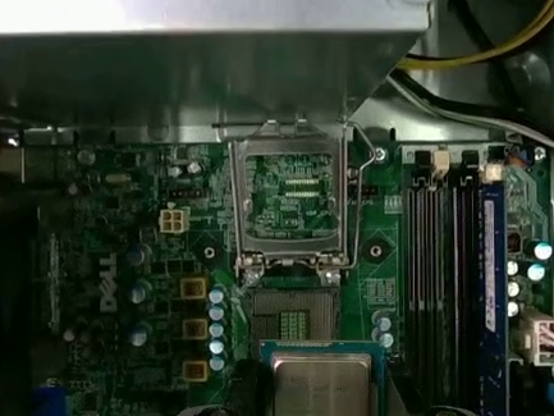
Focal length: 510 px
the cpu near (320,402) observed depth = 150 mm
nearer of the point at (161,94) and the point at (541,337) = the point at (161,94)
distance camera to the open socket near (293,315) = 230 mm
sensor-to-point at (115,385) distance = 237 mm
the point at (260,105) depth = 175 mm
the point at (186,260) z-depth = 232 mm
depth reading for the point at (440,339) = 226 mm
